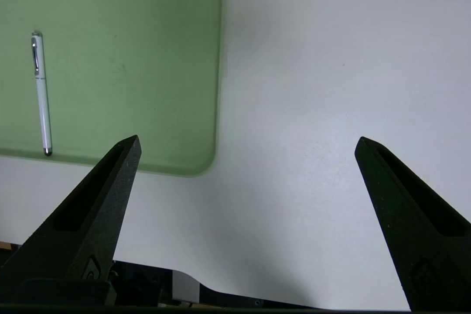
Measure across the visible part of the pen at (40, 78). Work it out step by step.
Physical size ≈ 14.0 cm
Edge pixels: (36, 31), (47, 155)
Size in pixels = √((47 - 36)² + (155 - 31)²) = 124 px
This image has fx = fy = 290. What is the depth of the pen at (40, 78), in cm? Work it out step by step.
Depth = focal length × physical size / size in pixels = 290 × 14.0 / 124 = 32.7 cm
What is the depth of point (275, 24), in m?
0.281
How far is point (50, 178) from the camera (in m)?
0.355
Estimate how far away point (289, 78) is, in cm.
29.2
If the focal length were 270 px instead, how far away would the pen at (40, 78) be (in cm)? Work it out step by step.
Depth = focal length × physical size / size in pixels = 270 × 14.0 / 124 = 30.5 cm
